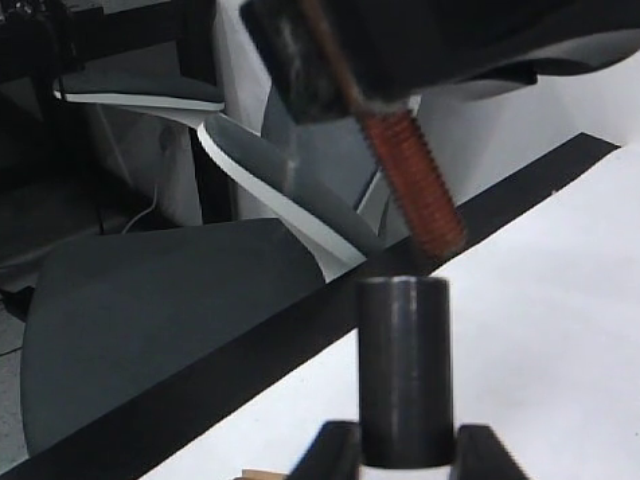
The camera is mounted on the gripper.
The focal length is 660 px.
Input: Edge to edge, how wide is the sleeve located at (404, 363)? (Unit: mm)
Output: It's about 17 millimeters across.
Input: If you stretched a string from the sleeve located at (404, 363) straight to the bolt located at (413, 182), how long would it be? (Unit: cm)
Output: Roughly 3.1 centimeters.
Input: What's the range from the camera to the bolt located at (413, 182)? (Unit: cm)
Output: Roughly 10.7 centimeters from the viewpoint.
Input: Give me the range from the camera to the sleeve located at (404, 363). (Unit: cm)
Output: 11.5 centimeters.
